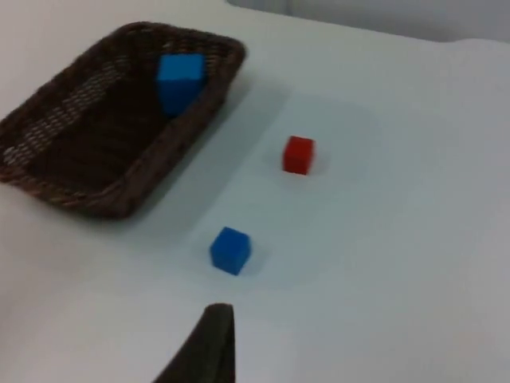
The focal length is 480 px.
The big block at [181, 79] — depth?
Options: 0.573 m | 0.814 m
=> 0.573 m
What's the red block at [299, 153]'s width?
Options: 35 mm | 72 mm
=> 35 mm
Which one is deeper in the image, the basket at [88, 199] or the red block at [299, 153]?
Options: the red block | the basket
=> the red block
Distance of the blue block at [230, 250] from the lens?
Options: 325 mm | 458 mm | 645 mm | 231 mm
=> 458 mm
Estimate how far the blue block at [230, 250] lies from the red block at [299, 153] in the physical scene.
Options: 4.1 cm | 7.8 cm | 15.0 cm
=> 15.0 cm
